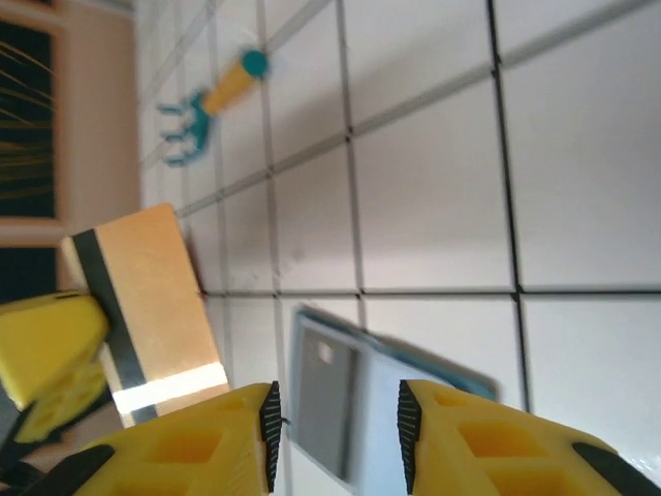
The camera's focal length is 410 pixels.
If you measured straight from the card located at (145, 300) to the spot at pixel (602, 347) with a ruler, what would you get?
Answer: 6.6 inches
Next, the distance between the holder located at (362, 382) and the spot at pixel (301, 144).
Answer: 6.7 inches
The spot at pixel (612, 397) is how far from the spot at pixel (282, 35)?
Answer: 12.3 inches
Find the difference in distance from the camera, the spot at pixel (301, 144) versus the spot at pixel (612, 397).
Answer: 6.0 inches
